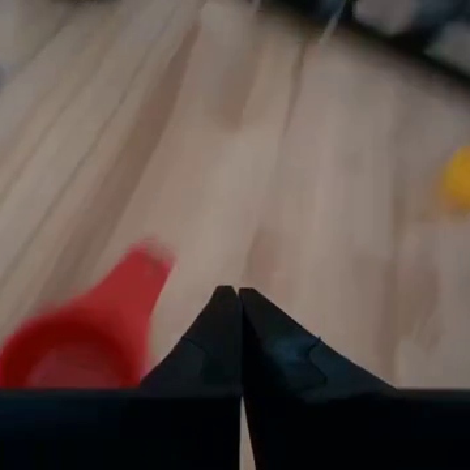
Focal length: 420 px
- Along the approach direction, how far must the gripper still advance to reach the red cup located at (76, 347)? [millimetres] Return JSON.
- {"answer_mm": 109}
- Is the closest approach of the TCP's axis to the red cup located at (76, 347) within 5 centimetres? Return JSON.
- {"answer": false}
